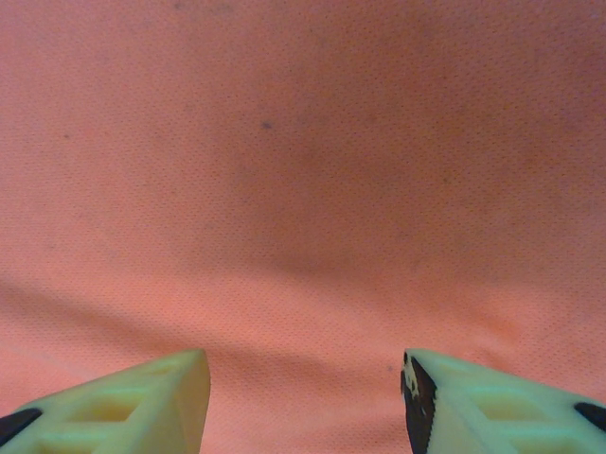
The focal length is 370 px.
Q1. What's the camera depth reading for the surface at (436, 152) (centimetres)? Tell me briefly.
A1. Somewhere near 10.7 cm.

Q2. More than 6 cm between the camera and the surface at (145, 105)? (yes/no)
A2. Yes

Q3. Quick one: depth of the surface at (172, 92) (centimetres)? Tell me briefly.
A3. It's about 11.3 cm away.

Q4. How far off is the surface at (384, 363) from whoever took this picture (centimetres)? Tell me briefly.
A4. Depth: 13.0 cm.

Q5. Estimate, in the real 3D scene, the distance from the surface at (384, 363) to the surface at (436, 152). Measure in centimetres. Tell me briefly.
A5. Approximately 7.3 cm.

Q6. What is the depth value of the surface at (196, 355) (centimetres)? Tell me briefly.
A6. 8.5 cm, roughly.

